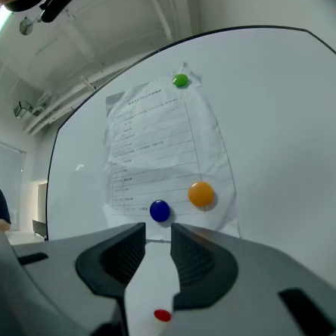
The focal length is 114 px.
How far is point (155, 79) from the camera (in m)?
0.21
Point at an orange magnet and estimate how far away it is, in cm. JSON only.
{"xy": [200, 193], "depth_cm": 12.7}
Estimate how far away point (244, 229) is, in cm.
10.3
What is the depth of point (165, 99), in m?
0.19
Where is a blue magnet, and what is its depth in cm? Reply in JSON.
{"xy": [160, 210], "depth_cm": 14.4}
